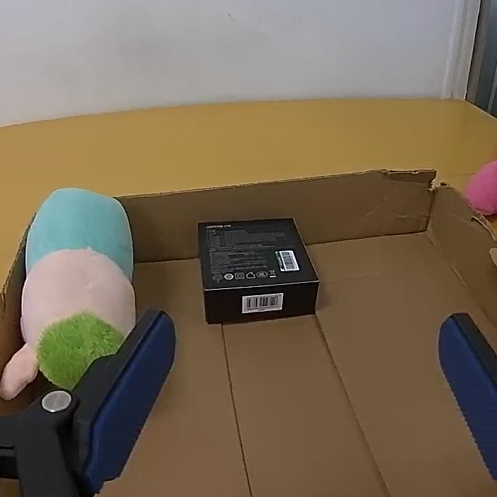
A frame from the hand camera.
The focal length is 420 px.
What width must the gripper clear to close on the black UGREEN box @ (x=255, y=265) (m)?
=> 0.097 m
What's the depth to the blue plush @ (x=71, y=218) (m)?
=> 0.291 m
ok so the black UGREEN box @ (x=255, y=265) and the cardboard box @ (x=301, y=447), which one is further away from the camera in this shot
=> the black UGREEN box
